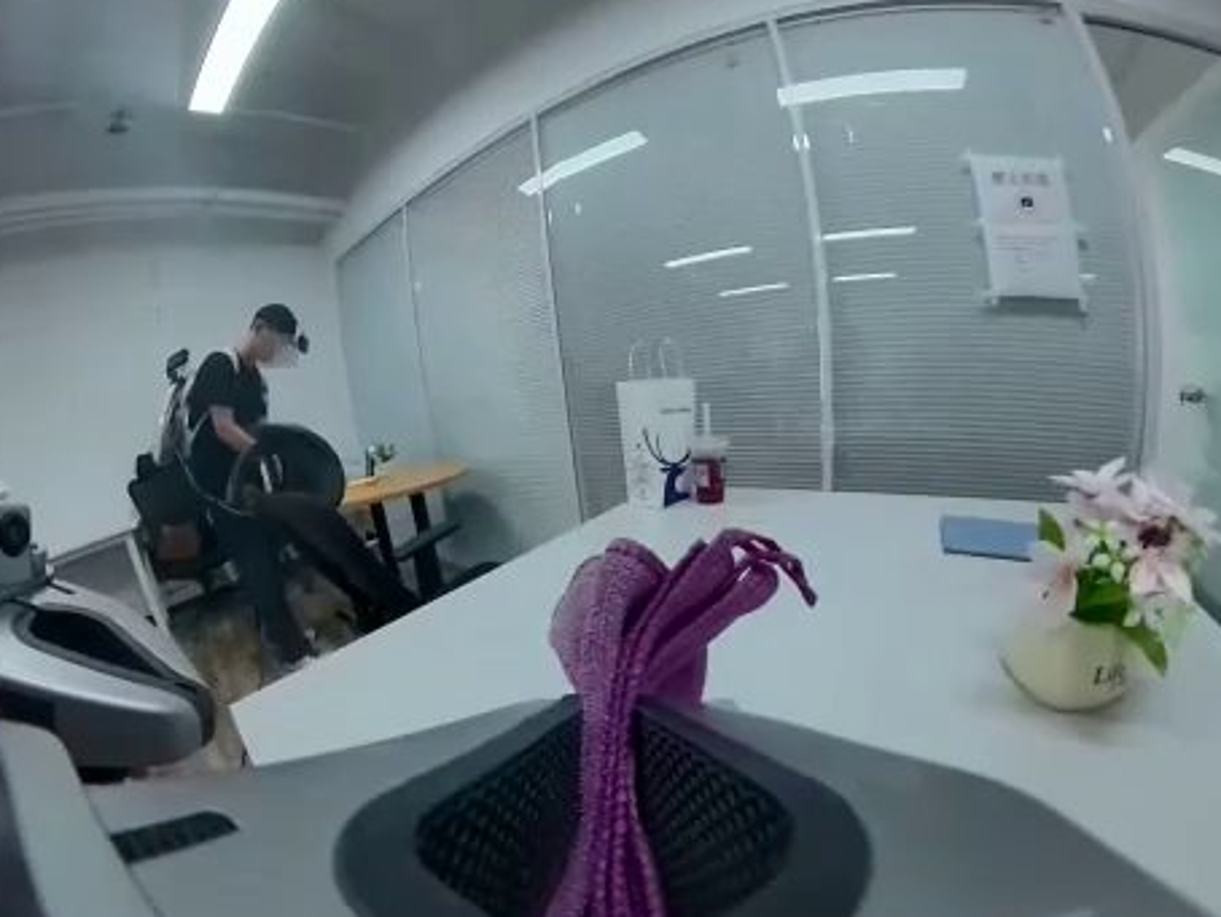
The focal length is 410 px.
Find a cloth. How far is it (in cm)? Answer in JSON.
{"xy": [638, 622], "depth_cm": 11.0}
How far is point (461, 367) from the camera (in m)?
2.20
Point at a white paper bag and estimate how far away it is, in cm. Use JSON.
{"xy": [654, 407], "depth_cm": 85.6}
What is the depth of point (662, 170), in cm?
132.9
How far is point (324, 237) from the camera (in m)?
2.78
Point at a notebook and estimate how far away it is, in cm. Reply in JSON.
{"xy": [966, 536], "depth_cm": 52.7}
